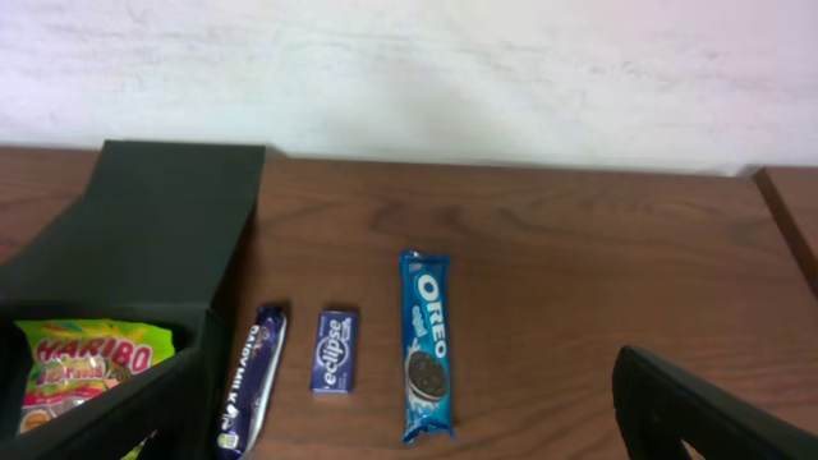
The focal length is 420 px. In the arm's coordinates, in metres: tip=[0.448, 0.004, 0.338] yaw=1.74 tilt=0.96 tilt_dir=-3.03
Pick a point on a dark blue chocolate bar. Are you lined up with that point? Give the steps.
Dark blue chocolate bar: pixel (248, 395)
Where the gripper would land if lowered vertically: (375, 449)
Gap right in the picture: about -0.121 m
Gap up in the picture: about 0.041 m
Picture right, in the arm's axes = (cos(yaw), sin(yaw)) = (cos(1.74), sin(1.74)) = (-0.168, 0.986)
Picture up, in the arm's axes = (-sin(yaw), cos(yaw)) = (-0.986, -0.168)
Move = gap right * picture right + gap up * picture up = -0.121 * (-0.168, 0.986) + 0.041 * (-0.986, -0.168) = (-0.020, -0.126) m
New position = tip + move = (0.448, 0.004) + (-0.020, -0.126) = (0.428, -0.122) m
Distance to move = sqrt((-0.020)^2 + (-0.126)^2) = 0.128 m
Lined up (within 0.02 m)? 0.128 >= 0.02, so no
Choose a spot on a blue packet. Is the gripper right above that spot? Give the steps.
Blue packet: pixel (424, 268)
Where the gripper would land if lowered vertically: (375, 449)
Gap right in the picture: about 0.046 m
Gap up in the picture: about 0.172 m
Picture right, in the arm's axes = (cos(yaw), sin(yaw)) = (cos(1.74), sin(1.74)) = (-0.168, 0.986)
Picture up, in the arm's axes = (-sin(yaw), cos(yaw)) = (-0.986, -0.168)
Move = gap right * picture right + gap up * picture up = 0.046 * (-0.168, 0.986) + 0.172 * (-0.986, -0.168) = (-0.177, 0.016) m
New position = tip + move = (0.448, 0.004) + (-0.177, 0.016) = (0.271, 0.020) m
Distance to move = sqrt((-0.177)^2 + 0.016^2) = 0.178 m
Lined up (within 0.02 m)? 0.178 >= 0.02, so no
